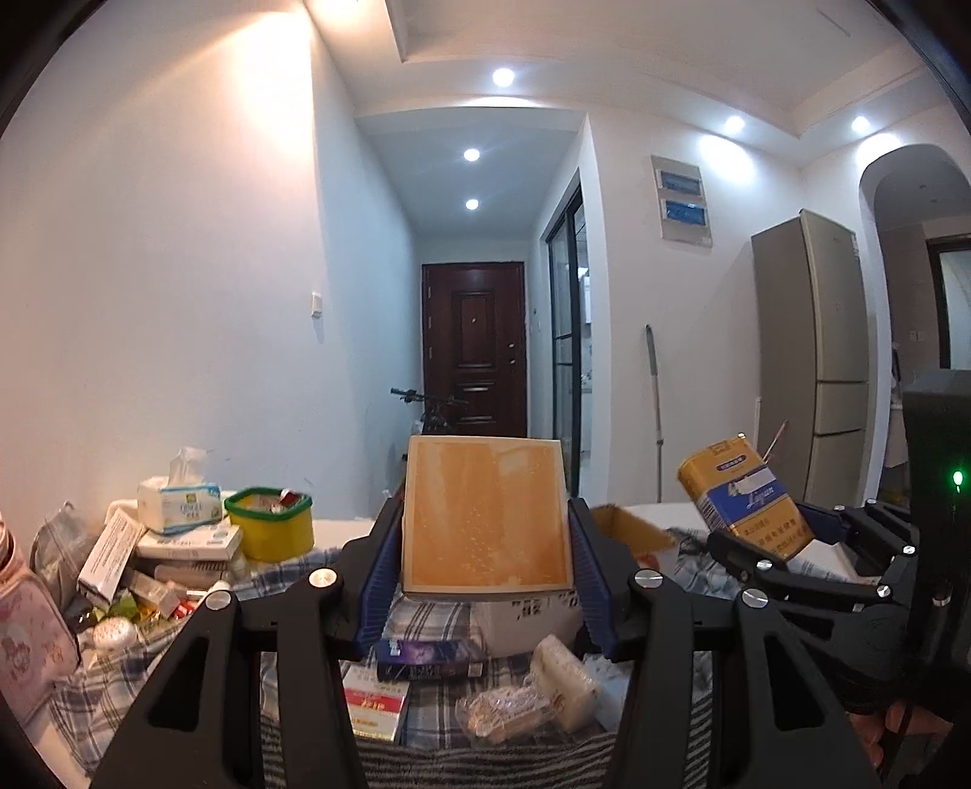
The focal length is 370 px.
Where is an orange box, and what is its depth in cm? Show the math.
Position in the image: (486, 516)
Endpoints: (403, 516), (568, 519)
Size in pixels = √((568 − 403)² + (519 − 516)²) = 165 px
Physical size ≈ 5.0 cm
Depth = focal length × physical size ÷ size in pixels = 370 × 5.0 ÷ 165 = 11.2 cm
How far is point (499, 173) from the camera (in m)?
2.449
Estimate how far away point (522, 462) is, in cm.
11.7
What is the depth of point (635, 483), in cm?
171.4
